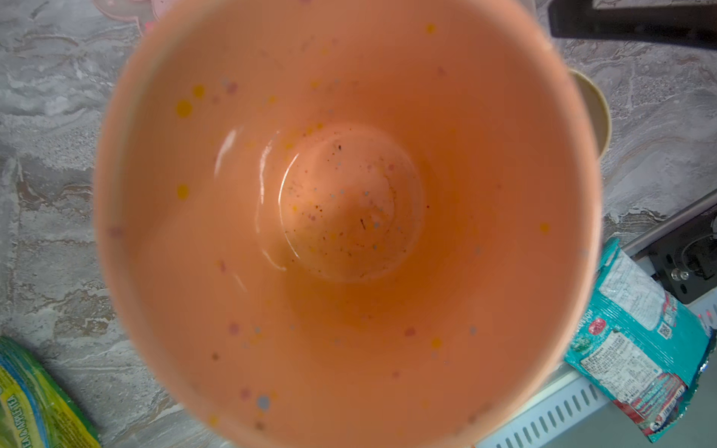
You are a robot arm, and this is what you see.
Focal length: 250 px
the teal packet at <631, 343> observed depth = 26.0 centimetres
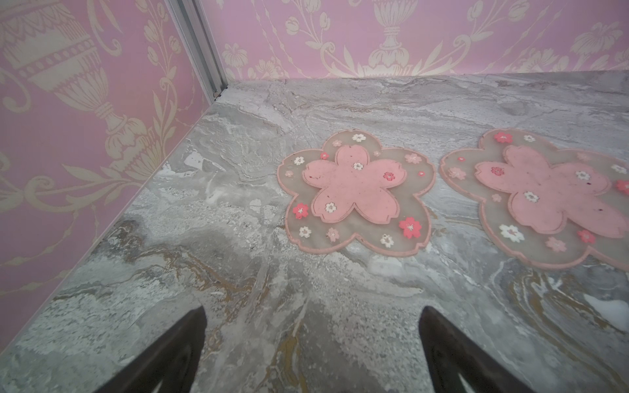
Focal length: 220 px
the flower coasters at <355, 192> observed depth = 20.5 centimetres
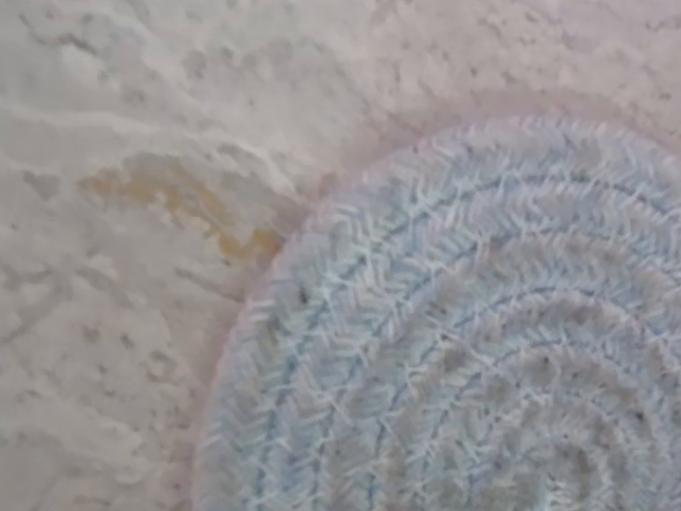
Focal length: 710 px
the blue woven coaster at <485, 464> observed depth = 11.2 centimetres
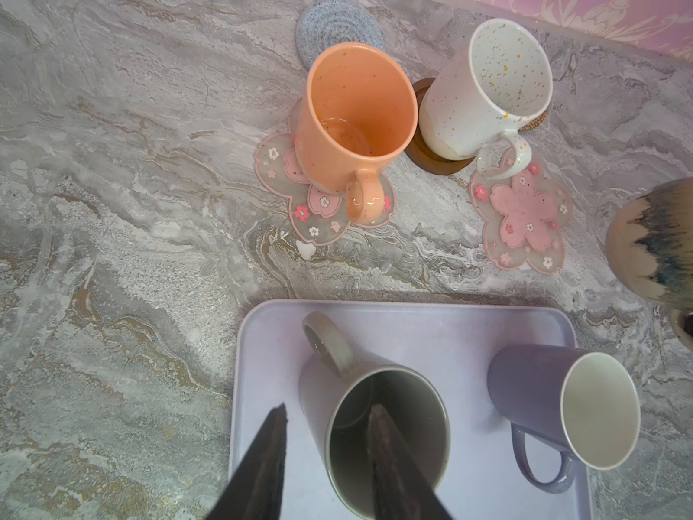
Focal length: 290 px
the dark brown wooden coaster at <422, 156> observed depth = 33.5 centimetres
